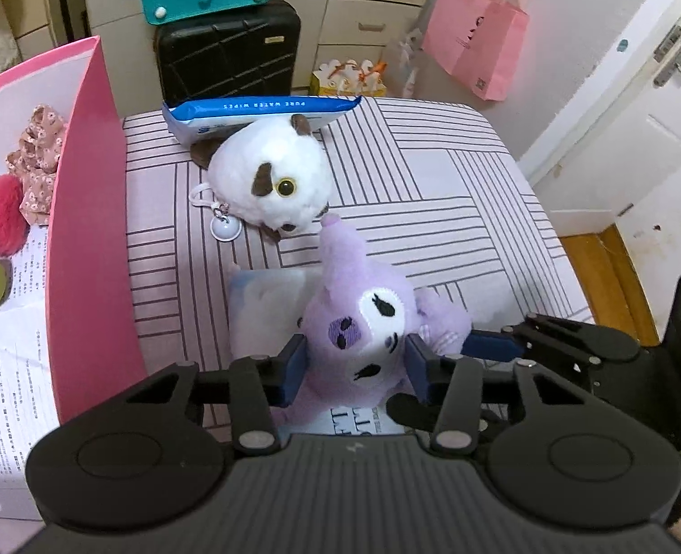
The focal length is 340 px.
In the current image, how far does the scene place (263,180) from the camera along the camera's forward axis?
0.171 metres

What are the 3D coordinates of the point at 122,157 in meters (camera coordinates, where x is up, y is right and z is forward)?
(0.091, -0.173, 0.211)

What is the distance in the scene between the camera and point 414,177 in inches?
11.33

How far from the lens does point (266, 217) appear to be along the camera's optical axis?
0.192m

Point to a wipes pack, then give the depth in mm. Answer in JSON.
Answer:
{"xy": [258, 112], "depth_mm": 187}

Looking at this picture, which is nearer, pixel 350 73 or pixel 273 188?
pixel 273 188

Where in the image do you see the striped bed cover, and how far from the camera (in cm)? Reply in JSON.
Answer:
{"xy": [438, 188], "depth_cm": 28.9}

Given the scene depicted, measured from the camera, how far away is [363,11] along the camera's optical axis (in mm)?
839

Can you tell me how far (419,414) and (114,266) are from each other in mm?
185

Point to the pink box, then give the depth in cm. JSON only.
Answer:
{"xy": [92, 256], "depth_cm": 12.9}

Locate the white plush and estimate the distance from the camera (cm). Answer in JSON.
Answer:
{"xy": [276, 184], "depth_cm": 17.6}

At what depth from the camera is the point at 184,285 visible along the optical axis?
204 mm

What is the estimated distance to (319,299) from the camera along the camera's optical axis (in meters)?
0.165

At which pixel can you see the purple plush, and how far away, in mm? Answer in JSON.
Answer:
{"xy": [361, 328], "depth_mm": 152}

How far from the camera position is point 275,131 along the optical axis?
0.177 m

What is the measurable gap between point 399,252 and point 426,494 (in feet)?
0.707

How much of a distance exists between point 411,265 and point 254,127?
14.8cm

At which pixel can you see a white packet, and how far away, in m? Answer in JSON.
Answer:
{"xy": [258, 301], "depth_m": 0.190}

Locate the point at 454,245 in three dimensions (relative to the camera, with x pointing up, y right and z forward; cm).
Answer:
(2.6, 9.4, 26.6)

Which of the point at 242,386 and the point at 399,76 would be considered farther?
the point at 399,76

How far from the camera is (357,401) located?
0.161 metres

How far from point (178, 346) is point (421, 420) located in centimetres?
14.7

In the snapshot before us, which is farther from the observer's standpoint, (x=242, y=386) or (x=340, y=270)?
(x=340, y=270)
